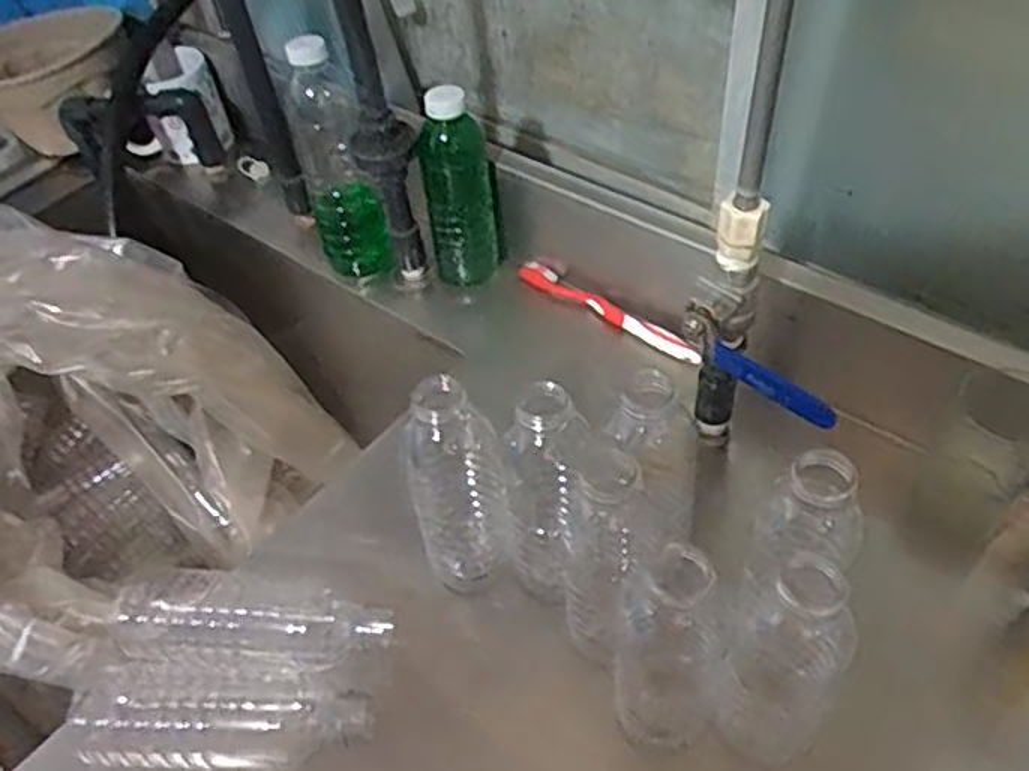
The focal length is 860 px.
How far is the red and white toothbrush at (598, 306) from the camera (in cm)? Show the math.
Opposite edges: (521, 265), (700, 362)
Physical span parallel to the image plane ≈ 17.4 cm
Span in the image = √((700 − 521)² + (362 − 265)²) = 204 px
Depth = focal length × physical span / span in the image = 860 × 17.4 / 204 = 73.4 cm
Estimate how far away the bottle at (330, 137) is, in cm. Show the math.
Opposite edges: (301, 35), (364, 282)
Physical span parallel to the image plane ≈ 22.5 cm
Span in the image = √((364 − 301)² + (282 − 35)²) = 255 px
Depth = focal length × physical span / span in the image = 860 × 22.5 / 255 = 75.9 cm
